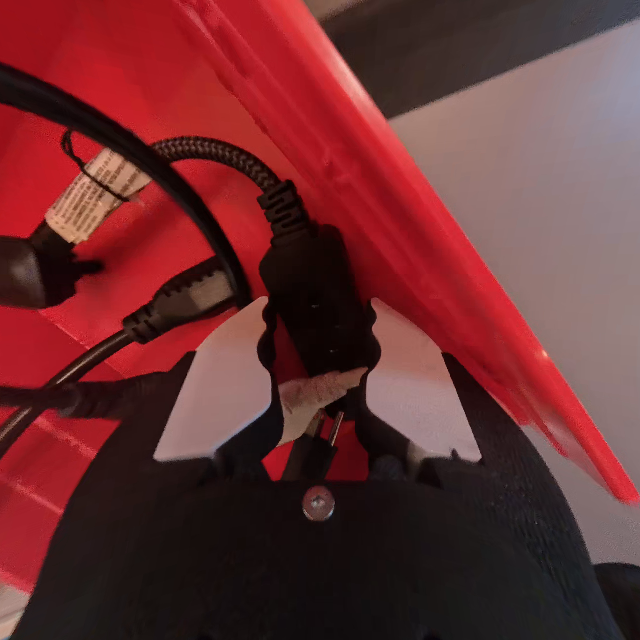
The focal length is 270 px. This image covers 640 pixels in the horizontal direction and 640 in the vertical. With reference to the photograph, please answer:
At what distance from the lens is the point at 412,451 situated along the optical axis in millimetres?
63

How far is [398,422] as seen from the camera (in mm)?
69

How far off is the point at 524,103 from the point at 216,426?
192 millimetres

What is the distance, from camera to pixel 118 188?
0.111 m

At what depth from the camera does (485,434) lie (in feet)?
0.219

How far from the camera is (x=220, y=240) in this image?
0.105 m

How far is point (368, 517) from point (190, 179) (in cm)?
16.7

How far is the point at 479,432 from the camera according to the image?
6.7 cm

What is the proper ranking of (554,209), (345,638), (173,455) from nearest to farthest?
(345,638) < (173,455) < (554,209)

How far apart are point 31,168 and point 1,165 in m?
0.015

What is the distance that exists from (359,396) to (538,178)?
0.156m

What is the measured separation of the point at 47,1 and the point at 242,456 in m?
0.195

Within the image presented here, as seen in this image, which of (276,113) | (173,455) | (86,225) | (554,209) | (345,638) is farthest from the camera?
(554,209)

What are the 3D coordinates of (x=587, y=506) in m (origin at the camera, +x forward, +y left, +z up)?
(0.225, -0.224, -0.156)

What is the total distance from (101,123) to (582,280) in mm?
232

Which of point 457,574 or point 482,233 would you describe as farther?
point 482,233

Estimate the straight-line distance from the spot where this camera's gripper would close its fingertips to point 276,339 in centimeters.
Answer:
4.7

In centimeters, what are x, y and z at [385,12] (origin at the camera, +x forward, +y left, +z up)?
(12.0, -2.9, 13.7)

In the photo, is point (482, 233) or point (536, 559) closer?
point (536, 559)

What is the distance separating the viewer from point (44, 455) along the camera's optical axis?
5.55 inches

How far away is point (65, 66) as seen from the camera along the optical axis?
0.129m

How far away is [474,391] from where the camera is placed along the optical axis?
78 millimetres

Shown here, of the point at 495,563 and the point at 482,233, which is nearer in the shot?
the point at 495,563

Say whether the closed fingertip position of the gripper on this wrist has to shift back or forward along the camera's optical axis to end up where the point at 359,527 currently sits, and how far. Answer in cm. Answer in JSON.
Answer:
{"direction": "back", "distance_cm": 9.8}

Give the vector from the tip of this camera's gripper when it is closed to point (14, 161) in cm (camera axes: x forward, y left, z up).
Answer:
(0.1, 16.5, 7.7)

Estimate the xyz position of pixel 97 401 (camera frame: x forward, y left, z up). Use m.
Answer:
(0.120, 0.100, -0.036)

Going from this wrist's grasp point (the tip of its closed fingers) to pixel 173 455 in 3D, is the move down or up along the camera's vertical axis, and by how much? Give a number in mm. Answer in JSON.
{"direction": "down", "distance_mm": 40}
